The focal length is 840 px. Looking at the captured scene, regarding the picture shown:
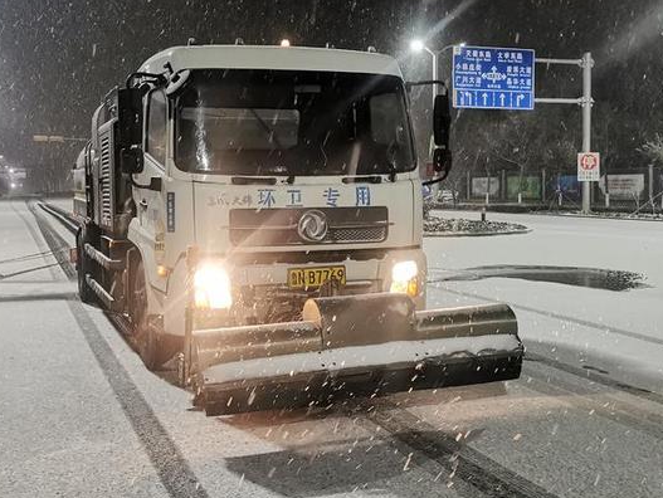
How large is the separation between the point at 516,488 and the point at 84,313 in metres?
6.88

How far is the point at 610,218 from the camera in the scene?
1602 inches

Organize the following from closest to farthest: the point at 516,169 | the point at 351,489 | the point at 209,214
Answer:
the point at 351,489
the point at 209,214
the point at 516,169

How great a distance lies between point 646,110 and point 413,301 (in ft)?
205

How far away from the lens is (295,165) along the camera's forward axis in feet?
20.3

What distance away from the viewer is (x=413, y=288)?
6370mm

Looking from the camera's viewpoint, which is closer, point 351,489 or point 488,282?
point 351,489

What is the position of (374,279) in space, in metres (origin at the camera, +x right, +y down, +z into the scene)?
(0.31, 0.22, 6.28)

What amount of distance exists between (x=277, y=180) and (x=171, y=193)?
76cm

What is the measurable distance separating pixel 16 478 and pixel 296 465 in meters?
1.48

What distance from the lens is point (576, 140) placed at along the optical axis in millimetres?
63731

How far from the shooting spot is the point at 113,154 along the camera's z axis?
7.63m

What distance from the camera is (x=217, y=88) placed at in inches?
245

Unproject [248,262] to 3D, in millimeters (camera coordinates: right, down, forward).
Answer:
(-584, 92, 5884)

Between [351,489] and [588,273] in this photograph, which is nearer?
[351,489]

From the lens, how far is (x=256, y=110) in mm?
6263

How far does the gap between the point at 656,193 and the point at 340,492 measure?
159 feet

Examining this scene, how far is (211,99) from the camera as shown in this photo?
20.3ft

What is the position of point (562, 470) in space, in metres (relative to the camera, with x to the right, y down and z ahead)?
(1.21, 1.17, 4.67)

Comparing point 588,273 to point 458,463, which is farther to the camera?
point 588,273

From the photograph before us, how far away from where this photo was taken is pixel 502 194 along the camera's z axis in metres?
67.6

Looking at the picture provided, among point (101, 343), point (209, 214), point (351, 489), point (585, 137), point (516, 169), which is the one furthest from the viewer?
point (516, 169)

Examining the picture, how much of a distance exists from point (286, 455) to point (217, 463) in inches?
15.8
